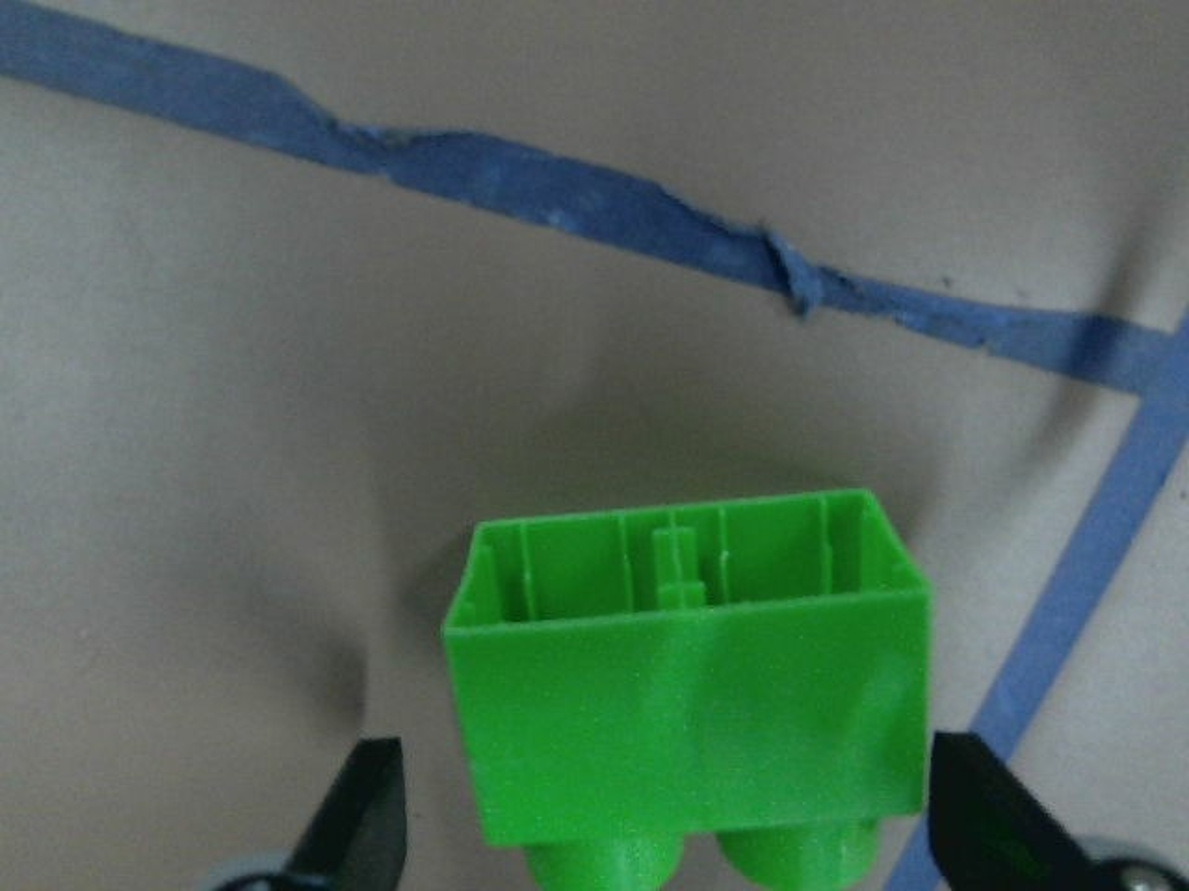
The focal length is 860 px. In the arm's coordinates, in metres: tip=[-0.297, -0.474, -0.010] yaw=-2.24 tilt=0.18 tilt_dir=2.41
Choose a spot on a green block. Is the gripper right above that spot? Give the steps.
Green block: at (671, 672)
Spot straight below the gripper: (661, 756)
Gap right in the picture ≈ -0.001 m
Gap up in the picture ≈ 0.041 m
Picture right, in the arm's axes = (cos(yaw), sin(yaw)) = (cos(-2.24), sin(-2.24)) = (-0.620, -0.784)
Picture up, in the arm's axes = (-sin(yaw), cos(yaw)) = (0.784, -0.620)
Move = gap right × picture right + gap up × picture up = -0.001 × (-0.620, -0.784) + 0.041 × (0.784, -0.620) = (0.033, -0.025) m
Goal = tip + move = (-0.297, -0.474) + (0.033, -0.025) = (-0.264, -0.499) m
Length of the move = √(0.033² + (-0.025)²) = 0.041 m
Lined up (within 0.02 m)? 0.041 ≥ 0.02, so no
